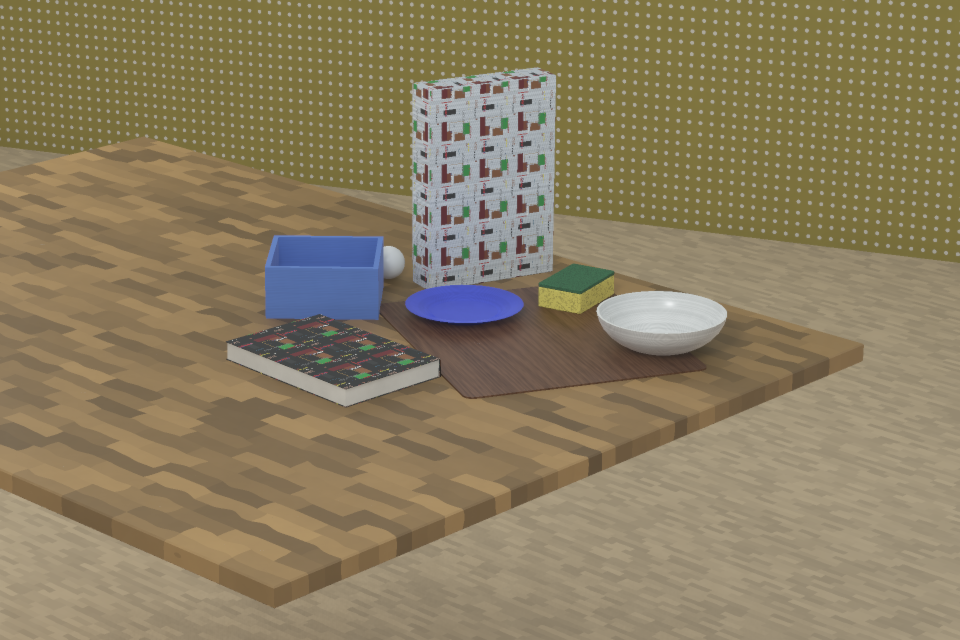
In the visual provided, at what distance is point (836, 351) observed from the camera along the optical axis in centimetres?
379.2

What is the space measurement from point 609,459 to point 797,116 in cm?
355.1

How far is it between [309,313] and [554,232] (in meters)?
3.187

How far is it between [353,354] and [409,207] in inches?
140.91

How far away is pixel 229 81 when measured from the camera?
7.445 m

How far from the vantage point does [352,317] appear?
3.903 metres

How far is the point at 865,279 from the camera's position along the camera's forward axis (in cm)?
670.6

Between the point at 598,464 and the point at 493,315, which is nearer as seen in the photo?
the point at 598,464

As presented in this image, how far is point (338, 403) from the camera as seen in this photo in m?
3.584

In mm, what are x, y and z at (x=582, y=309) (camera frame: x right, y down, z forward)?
(148, -15, 3925)

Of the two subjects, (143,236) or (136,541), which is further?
(143,236)

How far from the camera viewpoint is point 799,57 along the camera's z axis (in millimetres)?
6826

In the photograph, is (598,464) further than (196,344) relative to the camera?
No

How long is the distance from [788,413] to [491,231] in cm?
193.7

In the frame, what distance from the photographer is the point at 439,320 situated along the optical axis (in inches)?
151.47

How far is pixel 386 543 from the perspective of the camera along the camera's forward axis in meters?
3.171

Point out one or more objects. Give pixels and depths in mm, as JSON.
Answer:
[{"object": "ball", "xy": [392, 262], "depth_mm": 4050}, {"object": "book", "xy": [333, 360], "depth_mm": 3665}]

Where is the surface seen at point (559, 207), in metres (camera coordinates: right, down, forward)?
(0.210, -0.297, 7.196)
